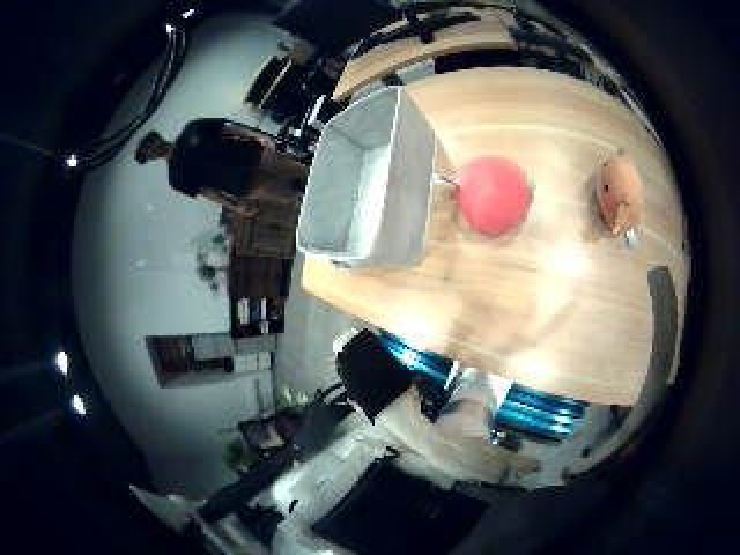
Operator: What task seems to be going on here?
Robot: It looks like objects on the table are to be picked up and put into the open bin.
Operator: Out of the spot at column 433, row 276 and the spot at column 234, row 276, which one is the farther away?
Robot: spot at column 234, row 276
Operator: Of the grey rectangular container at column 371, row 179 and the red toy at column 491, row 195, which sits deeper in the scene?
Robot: grey rectangular container
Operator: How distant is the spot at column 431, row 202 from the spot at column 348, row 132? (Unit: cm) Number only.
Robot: 29.4
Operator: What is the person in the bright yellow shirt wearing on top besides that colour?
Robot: The person's top is dark, not yellow.
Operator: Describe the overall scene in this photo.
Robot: A fisheye view shows a light wooden table holding an open grey bin, a round red object and a smaller orange-brown object. Around it is a room with pale walls, a person in a dark top, dark shelving and other furniture. The edges of the view fade to black.
